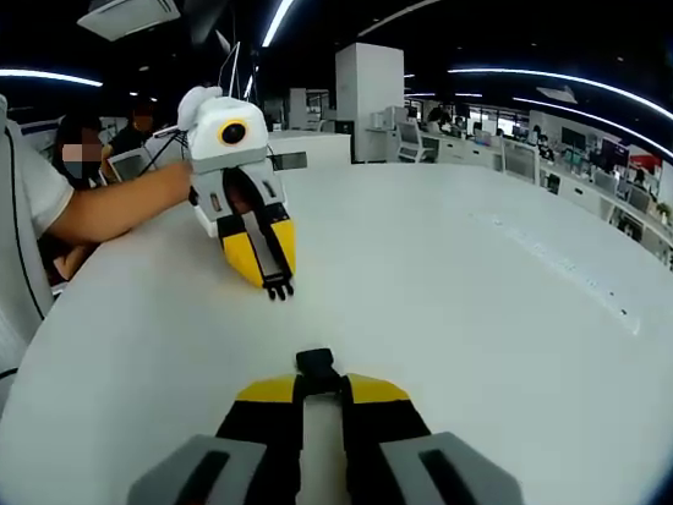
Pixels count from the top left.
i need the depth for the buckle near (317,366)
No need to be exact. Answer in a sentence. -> Seen from the camera, the buckle near (317,366) lies at a depth of 5 inches.
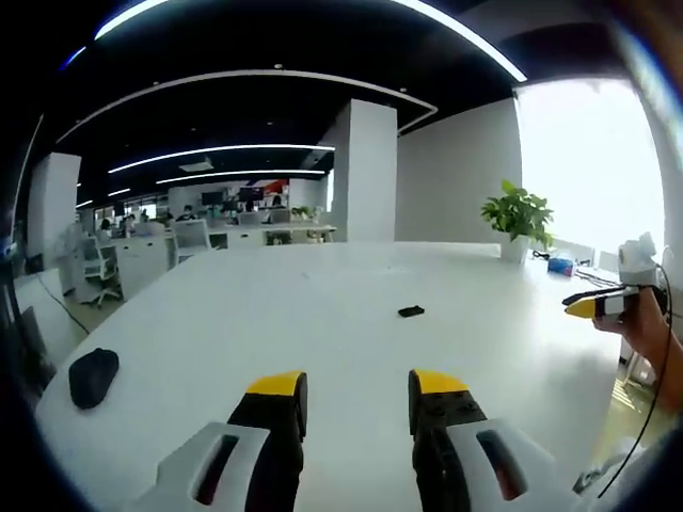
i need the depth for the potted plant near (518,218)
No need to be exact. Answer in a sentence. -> Seen from the camera, the potted plant near (518,218) lies at a depth of 30 inches.
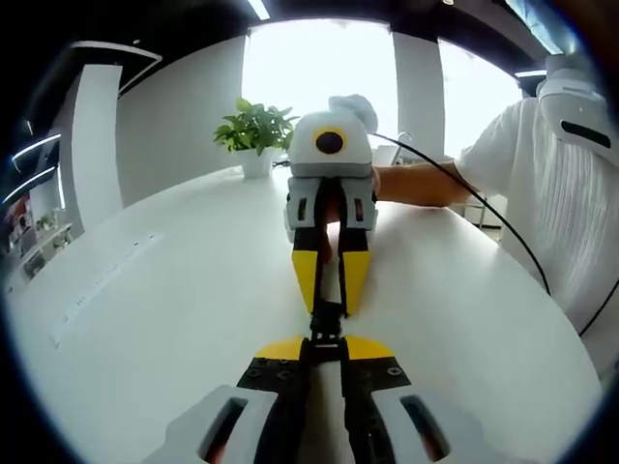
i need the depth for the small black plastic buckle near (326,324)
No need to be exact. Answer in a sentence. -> Seen from the camera, the small black plastic buckle near (326,324) lies at a depth of 5 inches.
